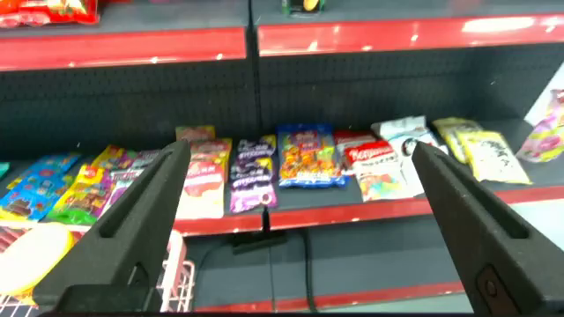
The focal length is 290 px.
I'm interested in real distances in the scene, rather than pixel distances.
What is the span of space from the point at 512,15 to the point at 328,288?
0.836m

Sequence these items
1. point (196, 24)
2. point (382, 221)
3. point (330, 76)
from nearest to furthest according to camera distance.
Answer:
1. point (196, 24)
2. point (330, 76)
3. point (382, 221)

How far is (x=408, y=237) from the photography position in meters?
1.067

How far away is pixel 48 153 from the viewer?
825 mm

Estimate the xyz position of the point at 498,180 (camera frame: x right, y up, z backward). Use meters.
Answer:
(0.548, -0.040, -0.725)

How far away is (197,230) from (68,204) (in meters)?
0.301

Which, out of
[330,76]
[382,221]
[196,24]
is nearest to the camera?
[196,24]

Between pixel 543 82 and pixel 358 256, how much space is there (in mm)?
791

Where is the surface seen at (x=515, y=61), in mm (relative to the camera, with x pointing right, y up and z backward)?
(658, 295, -806)

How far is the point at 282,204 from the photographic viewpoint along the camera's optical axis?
674mm

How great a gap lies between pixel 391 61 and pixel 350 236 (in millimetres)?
623

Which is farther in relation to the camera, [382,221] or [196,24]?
[382,221]

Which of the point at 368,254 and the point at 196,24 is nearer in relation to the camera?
the point at 196,24

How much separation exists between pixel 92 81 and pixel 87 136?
18.3 centimetres

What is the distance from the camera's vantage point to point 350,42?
400mm

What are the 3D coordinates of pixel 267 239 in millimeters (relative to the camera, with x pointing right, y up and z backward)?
(-51, -264, -1024)

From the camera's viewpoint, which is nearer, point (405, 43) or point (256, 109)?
point (405, 43)

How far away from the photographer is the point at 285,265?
0.991 metres

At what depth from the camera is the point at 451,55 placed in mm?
770

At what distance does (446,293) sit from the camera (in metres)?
0.986

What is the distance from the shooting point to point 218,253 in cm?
101.2

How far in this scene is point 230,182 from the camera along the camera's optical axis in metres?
0.718

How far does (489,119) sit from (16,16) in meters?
1.183
